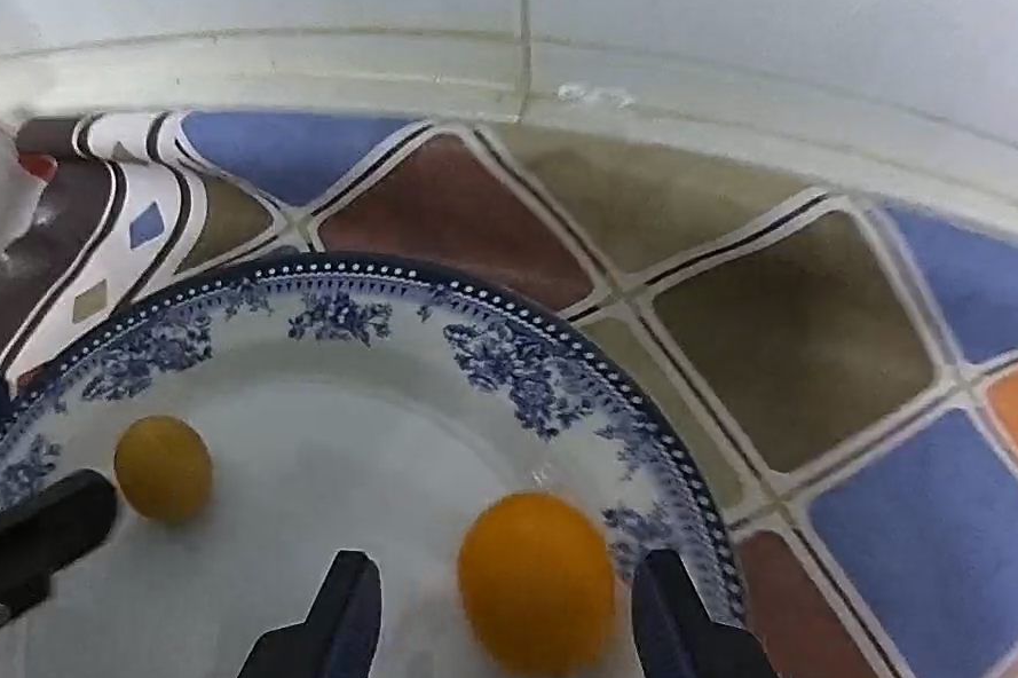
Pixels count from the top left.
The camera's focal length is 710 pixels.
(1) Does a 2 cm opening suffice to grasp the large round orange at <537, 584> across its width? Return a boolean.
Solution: false
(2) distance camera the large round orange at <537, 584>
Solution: 0.132 m
